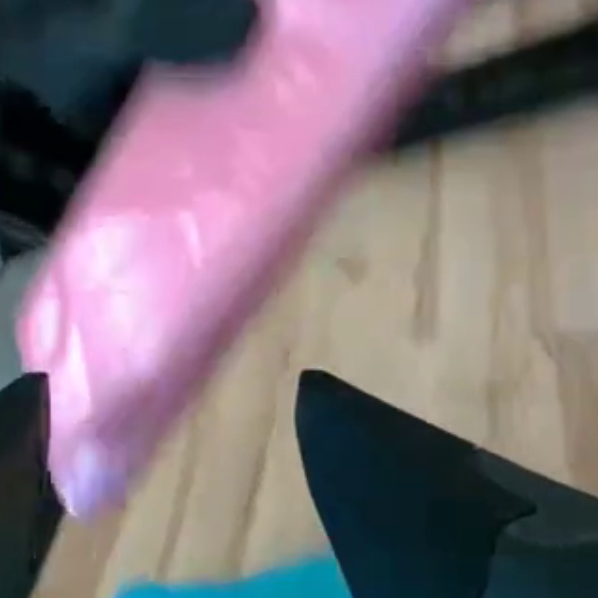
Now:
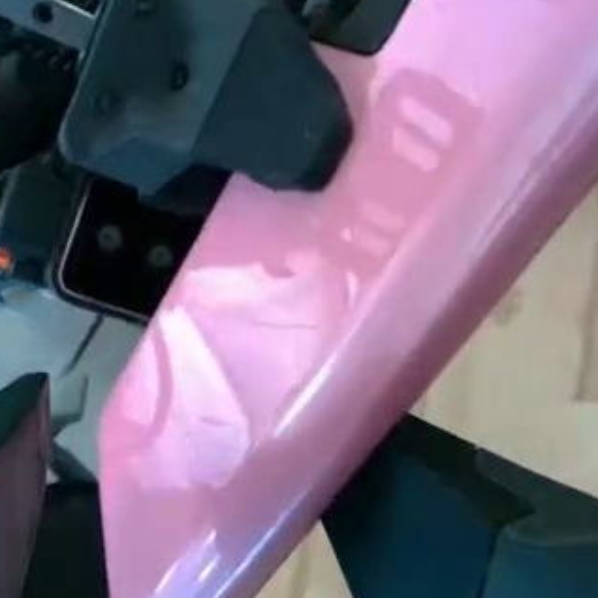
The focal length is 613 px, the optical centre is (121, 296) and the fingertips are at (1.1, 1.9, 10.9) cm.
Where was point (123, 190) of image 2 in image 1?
[33, 113]
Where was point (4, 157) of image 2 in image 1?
out of view
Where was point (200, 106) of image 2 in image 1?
[124, 8]
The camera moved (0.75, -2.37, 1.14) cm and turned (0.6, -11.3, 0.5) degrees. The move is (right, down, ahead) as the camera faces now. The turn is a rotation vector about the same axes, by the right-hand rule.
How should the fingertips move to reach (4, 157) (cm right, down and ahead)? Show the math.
Same point in image 1: out of view, so can't triangulate
Depth ≈ 23.5 cm
Right of the camera = (x - centre x) × depth / focal length = (4 - 121) × 23.5 / 613 = -4.5 cm
Down from the camera = (y - centre y) × depth / focal length = (157 - 296) × 23.5 / 613 = -5.3 cm
From the fingertips = (right, down, depth) - fingertips = (-4.5, -5.3, 23.5) - (1.1, 1.9, 10.9) = (-5.6, -7.2, 12.6) cm
Is that point where the fingertips would close? no
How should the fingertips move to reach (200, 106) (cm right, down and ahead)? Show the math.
Same point in image 1: (124, 8)
Lens distortion: small
With the camera's turn undone = (124, 8) rotated by (-0.6, 11.3, -0.5) degrees = (244, 10)
Disparity in y = 10 - 106 = -96 px
Pixels from centre = 10 - 296 = -286 px
Depth = (focal length × move down - pixels from centre × move ahead) / disparity = (613 × (-2.37) - (-286) × 1.14) / (-96) = (-1452.81 - (-326.04)) / (-96) = -1126.77 / (-96) = 11.7 cm
Right of the camera = (x - centre x) × depth / focal length = (200 - 121) × 11.7 / 613 = 1.5 cm
Down from the camera = (y - centre y) × depth / focal length = (106 - 296) × 11.7 / 613 = -3.6 cm
From the fingertips = (right, down, depth) - fingertips = (1.5, -3.6, 11.7) - (1.1, 1.9, 10.9) = (0.4, -5.5, 0.8) cm
Is that point where the fingertips would close? no
